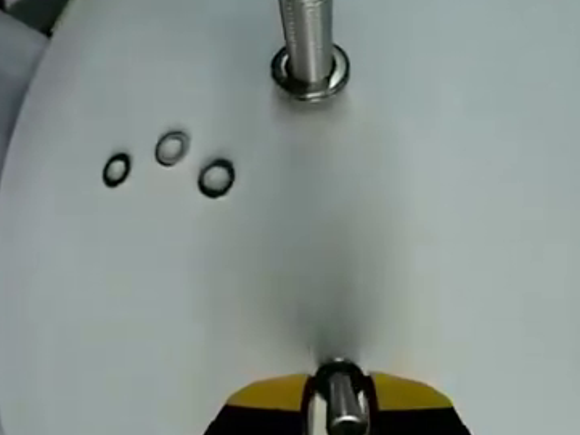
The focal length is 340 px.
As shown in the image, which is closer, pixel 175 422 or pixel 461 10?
pixel 175 422

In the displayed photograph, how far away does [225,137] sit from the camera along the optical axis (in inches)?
6.29

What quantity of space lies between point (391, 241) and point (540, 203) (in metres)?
0.080

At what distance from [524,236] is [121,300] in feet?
0.625

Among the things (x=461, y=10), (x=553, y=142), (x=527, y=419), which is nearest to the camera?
(x=527, y=419)

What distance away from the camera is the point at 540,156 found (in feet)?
0.453

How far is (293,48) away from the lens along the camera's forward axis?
12.7cm

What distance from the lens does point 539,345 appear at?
11.5 centimetres

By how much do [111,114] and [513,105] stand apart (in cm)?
22.6

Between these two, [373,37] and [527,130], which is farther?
[373,37]

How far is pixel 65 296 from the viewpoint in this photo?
150mm

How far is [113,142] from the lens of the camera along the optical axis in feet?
0.556

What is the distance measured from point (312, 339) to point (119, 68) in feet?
0.645

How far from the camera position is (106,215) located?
158 millimetres

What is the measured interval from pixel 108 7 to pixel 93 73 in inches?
3.18

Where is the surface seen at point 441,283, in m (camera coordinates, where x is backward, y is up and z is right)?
(-0.130, -0.027, 0.062)

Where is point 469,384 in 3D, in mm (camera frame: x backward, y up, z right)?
(-116, -70, 74)

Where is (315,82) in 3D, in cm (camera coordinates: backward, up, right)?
(-14.3, 6.0, 1.0)

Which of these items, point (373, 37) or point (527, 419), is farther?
point (373, 37)

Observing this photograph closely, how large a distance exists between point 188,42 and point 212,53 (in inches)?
0.89

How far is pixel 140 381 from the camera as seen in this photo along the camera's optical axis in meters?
0.134

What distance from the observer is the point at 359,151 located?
149 millimetres

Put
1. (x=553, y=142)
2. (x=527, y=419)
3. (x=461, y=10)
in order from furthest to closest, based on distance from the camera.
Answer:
(x=461, y=10) > (x=553, y=142) > (x=527, y=419)
